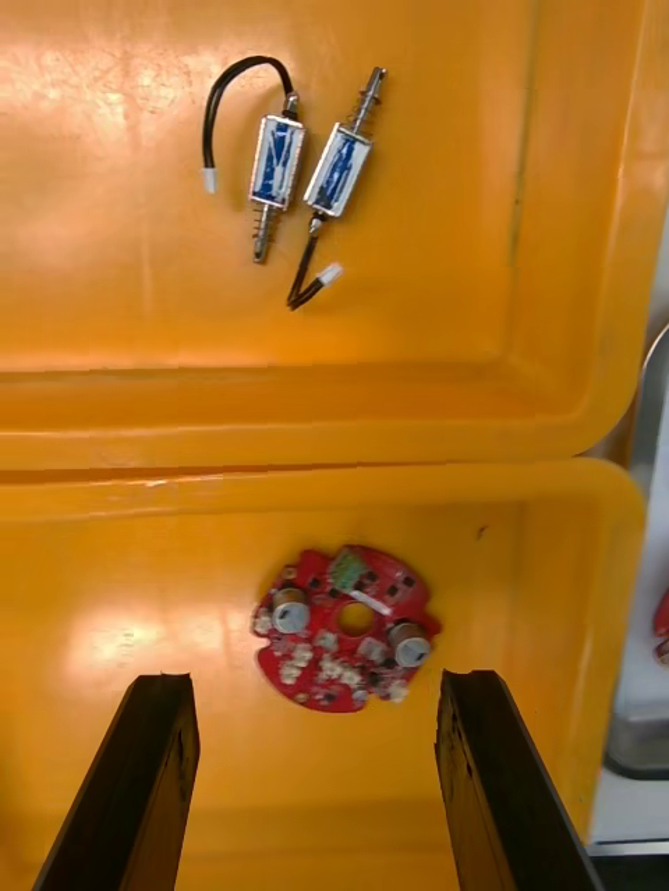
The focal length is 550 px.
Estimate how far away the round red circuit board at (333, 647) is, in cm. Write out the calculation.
Physical size ~ 9.0 cm
Opposite edges: (301, 704), (386, 554)
Size in the image = sqrt((386 - 301)**2 + (704 - 554)**2) = 172 px
Distance = focal length * physical size / size in the image = 550 * 9.0 / 172 = 28.8 cm
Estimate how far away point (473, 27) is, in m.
0.200
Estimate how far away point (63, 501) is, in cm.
18.8
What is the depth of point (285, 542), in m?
0.266
